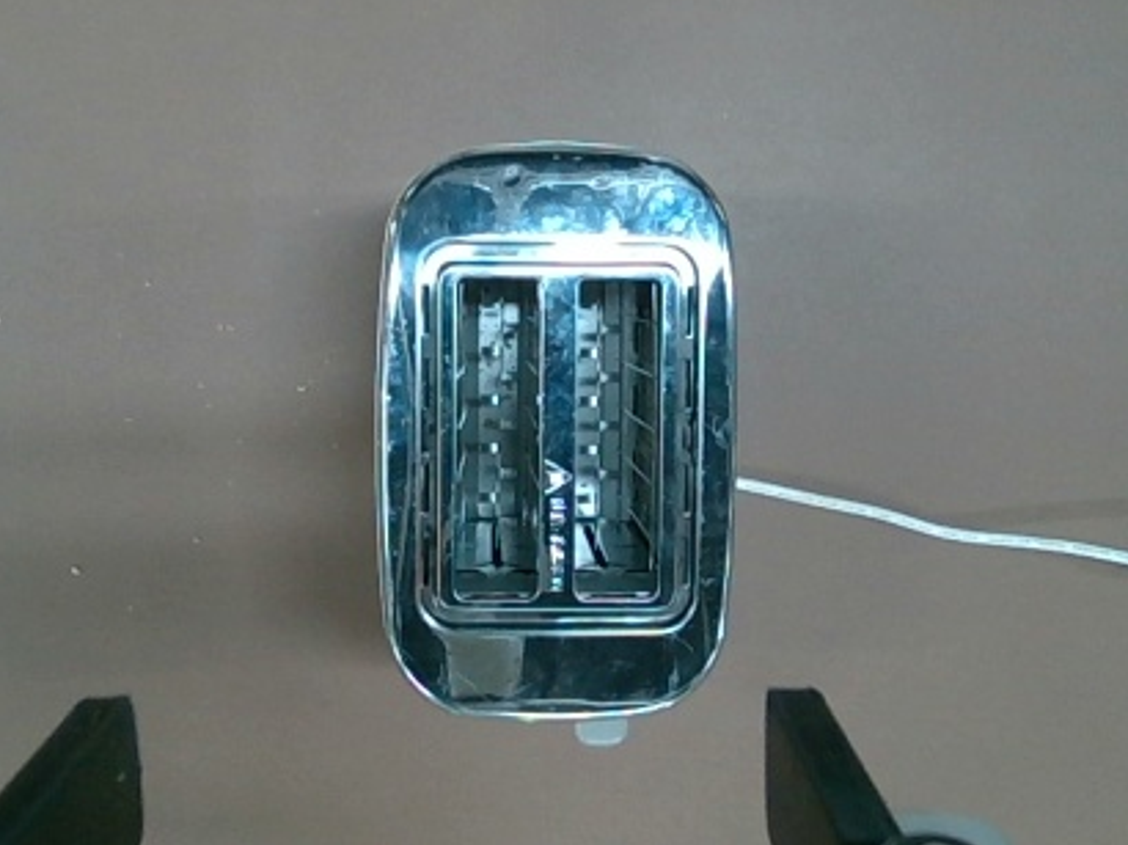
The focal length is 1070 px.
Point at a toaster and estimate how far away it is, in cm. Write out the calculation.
Pixel: (551, 433)
Endpoints: (554, 150), (554, 717)
Size in the image = 717 - 150 = 567 px
Actual size ≈ 24.4 cm
Distance from the camera = focal length · actual size / size in the image = 1070 · 24.4 / 567 = 46.0 cm
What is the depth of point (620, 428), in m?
0.544
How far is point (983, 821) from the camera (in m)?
0.655
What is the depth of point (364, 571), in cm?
63.8
